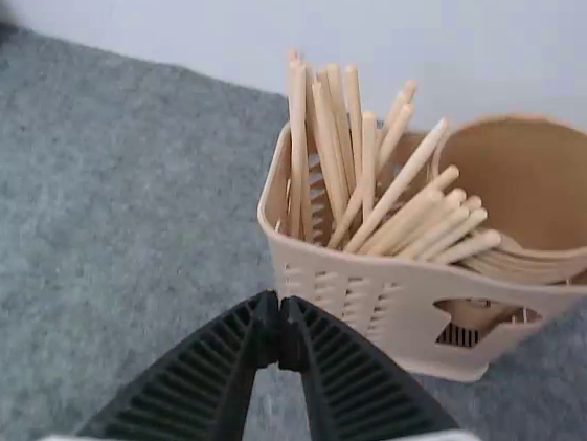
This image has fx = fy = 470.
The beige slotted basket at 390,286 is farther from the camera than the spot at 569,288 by 29 mm.
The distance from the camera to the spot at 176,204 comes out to 392 mm.
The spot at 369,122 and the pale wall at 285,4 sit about 207 mm from each other.
